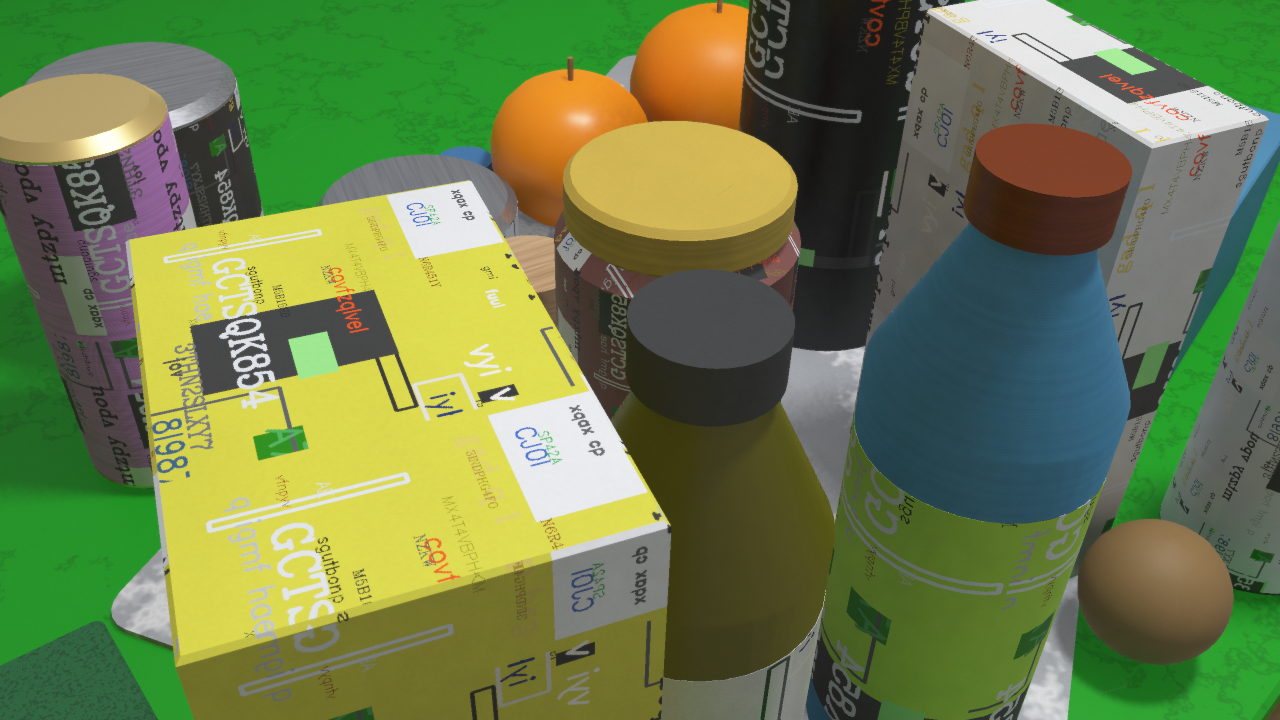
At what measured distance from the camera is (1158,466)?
16.96 inches

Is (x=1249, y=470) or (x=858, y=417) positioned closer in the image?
(x=858, y=417)

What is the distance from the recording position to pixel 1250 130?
0.286 m

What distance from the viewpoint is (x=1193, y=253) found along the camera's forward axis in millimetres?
306

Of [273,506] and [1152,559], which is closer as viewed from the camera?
[273,506]

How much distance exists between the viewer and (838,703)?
12.46 inches

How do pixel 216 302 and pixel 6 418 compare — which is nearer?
pixel 216 302

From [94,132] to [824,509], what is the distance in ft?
0.770

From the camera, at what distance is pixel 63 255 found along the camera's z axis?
1.135 feet

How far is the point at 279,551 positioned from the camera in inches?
6.06

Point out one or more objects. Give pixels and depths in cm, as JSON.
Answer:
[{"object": "bottle", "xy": [727, 494], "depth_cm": 21.4}]

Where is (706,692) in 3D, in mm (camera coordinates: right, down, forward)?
(13, 65, 232)

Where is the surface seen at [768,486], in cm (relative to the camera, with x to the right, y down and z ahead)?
(2.4, 2.3, 21.7)

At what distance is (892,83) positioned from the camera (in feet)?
1.332

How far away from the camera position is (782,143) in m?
0.429

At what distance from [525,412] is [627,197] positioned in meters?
0.145

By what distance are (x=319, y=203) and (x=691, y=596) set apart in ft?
1.085

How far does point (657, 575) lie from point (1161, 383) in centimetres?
22.7
